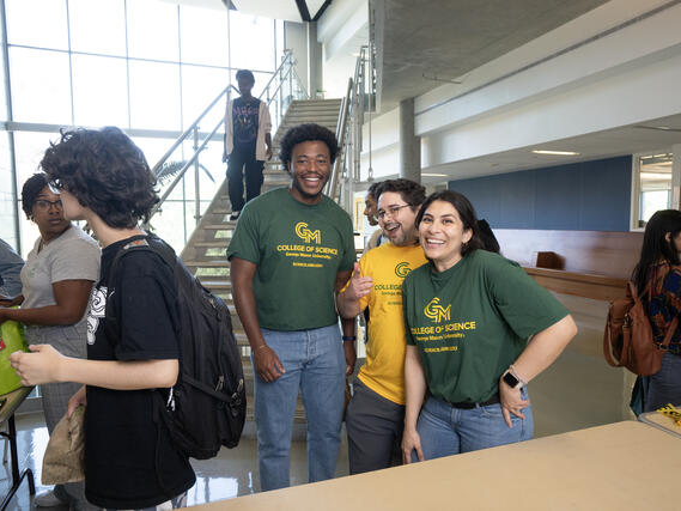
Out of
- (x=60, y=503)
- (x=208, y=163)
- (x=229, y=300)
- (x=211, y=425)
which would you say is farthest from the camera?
(x=208, y=163)

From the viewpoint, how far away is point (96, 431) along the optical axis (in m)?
1.09

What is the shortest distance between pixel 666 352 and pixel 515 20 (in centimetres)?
390

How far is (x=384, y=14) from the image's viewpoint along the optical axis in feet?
15.5

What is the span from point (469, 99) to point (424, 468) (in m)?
7.54

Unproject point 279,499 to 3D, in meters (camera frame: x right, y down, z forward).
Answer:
(-0.13, 0.54, 0.99)

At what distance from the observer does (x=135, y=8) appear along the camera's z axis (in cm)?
1087

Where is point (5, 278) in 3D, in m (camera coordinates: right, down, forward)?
(-1.97, 0.13, 2.63)

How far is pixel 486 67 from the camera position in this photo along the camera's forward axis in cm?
718

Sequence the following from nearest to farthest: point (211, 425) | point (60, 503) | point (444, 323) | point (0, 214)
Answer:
point (211, 425)
point (444, 323)
point (60, 503)
point (0, 214)

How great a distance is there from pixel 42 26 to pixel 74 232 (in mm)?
10711

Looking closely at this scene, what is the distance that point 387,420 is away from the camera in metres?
1.75

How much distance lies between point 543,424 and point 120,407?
3.22 meters

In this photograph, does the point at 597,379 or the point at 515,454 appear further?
the point at 597,379

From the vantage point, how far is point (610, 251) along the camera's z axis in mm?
7165

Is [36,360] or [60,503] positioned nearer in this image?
[36,360]

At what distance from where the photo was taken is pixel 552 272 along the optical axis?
755 cm

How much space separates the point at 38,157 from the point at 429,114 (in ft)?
27.3

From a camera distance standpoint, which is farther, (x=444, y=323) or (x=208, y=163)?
(x=208, y=163)

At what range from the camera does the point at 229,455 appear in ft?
9.58

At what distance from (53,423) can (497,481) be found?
193 cm

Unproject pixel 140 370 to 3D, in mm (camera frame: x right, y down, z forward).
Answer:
(-447, 257, 1003)

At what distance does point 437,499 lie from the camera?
978mm
